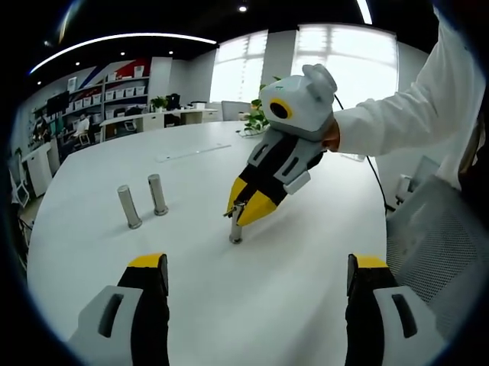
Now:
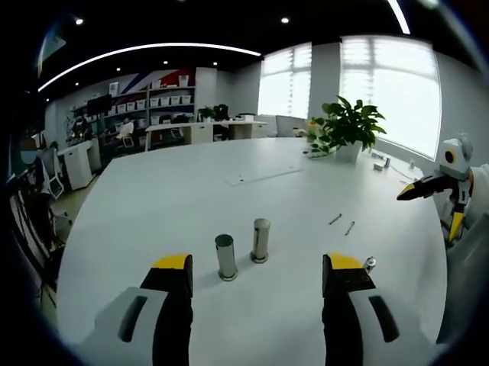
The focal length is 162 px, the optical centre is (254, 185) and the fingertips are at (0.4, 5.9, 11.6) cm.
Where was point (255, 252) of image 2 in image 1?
[157, 208]
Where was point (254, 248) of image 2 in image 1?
[155, 205]
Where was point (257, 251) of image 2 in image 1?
[157, 207]
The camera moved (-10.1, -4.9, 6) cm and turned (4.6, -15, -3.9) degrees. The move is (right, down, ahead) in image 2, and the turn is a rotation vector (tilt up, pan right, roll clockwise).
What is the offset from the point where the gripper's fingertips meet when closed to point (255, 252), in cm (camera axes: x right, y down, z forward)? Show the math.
Same point in image 1: (157, 208)
Lens distortion: too large to triangulate
Depth ≈ 20.5 cm
Right of the camera ≈ 0.1 cm
Down from the camera ≈ 8.9 cm
From the fingertips = (right, down, depth) - fingertips = (0.1, 8.9, 20.5) - (0.4, 5.9, 11.6) = (-0.3, 3.0, 8.9) cm
Is that point where the fingertips would close? no
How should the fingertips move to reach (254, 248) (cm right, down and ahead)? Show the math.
Same point in image 1: (155, 205)
Lens distortion: too large to triangulate
Depth ≈ 20.3 cm
Right of the camera ≈ 0.0 cm
Down from the camera ≈ 8.2 cm
From the fingertips = (right, down, depth) - fingertips = (0.0, 8.2, 20.3) - (0.4, 5.9, 11.6) = (-0.4, 2.3, 8.7) cm
Is that point where the fingertips would close? no
